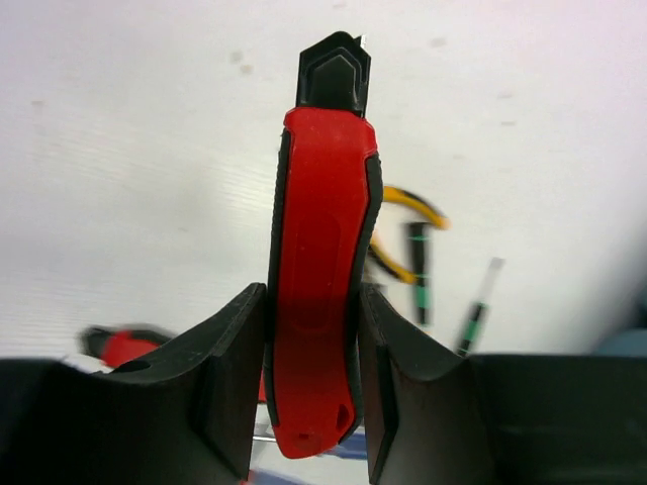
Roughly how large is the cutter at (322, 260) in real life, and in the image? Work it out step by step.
Actual size ≈ 15.7 cm
Opposite edges: (303, 458), (345, 33)
Size in pixels = √((345 − 303)² + (458 − 33)²) = 427 px
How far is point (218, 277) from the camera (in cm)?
30.8
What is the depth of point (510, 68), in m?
0.39
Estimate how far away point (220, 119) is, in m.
0.30
